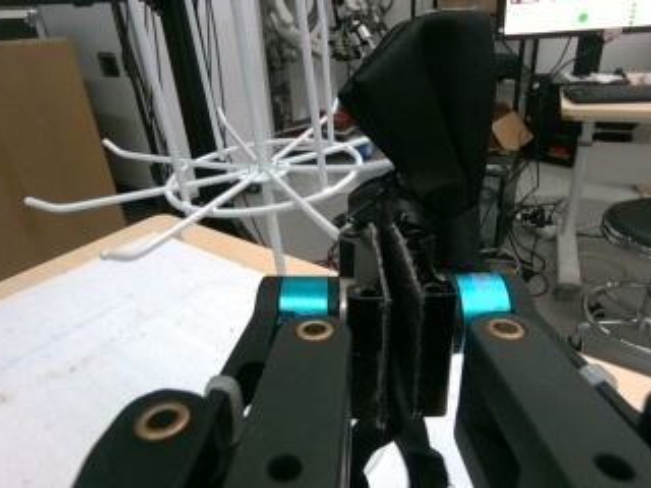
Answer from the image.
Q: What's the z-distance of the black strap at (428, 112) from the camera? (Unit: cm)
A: 11.8 cm.
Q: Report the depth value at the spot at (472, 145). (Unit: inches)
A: 4.7 in.
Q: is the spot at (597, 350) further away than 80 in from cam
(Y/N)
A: N.
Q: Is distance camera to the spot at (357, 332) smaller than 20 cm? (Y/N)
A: Y.
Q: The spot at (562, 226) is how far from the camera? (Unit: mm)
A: 1703 mm.
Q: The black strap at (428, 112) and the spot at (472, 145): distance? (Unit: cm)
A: 1.5 cm.
